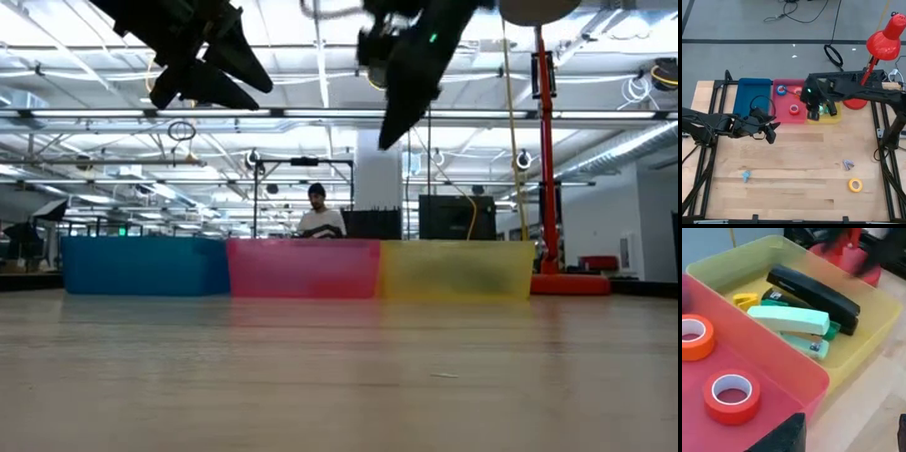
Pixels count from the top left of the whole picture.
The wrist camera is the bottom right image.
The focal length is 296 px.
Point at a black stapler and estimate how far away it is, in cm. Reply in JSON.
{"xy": [811, 293], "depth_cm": 43.0}
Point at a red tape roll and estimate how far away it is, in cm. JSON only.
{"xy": [732, 398], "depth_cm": 34.6}
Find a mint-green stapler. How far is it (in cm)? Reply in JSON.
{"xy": [788, 320], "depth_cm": 38.1}
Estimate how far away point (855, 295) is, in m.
0.460
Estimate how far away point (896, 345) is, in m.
0.467
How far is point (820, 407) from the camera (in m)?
0.364
